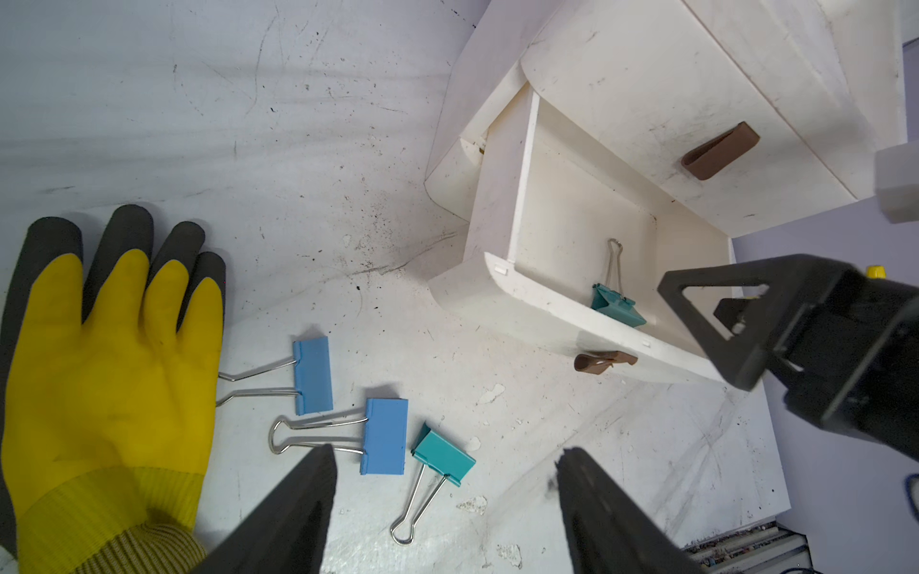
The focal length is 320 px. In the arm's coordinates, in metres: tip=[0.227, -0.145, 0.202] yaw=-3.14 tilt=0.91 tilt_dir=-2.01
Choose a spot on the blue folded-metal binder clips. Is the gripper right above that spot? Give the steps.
Blue folded-metal binder clips: pixel (314, 374)
Where the gripper would land: (339, 423)
Offset right in the picture ~ -0.022 m
Offset up in the picture ~ 0.033 m
Picture right, in the arm's axes = (cos(yaw), sin(yaw)) = (cos(-3.14), sin(-3.14)) = (-1.000, -0.002)
Picture up, in the arm's axes = (-sin(yaw), cos(yaw)) = (0.002, -1.000)
Move = offset right * picture right + offset up * picture up = -0.022 * (-1.000, -0.002) + 0.033 * (0.002, -1.000) = (0.022, -0.033) m
New position = tip + move = (0.227, -0.145) + (0.022, -0.033) = (0.249, -0.178) m
Length of the move = sqrt(0.022**2 + (-0.033)**2) = 0.040 m
Lined up (within 0.02 m)? 0.040 >= 0.02, so no
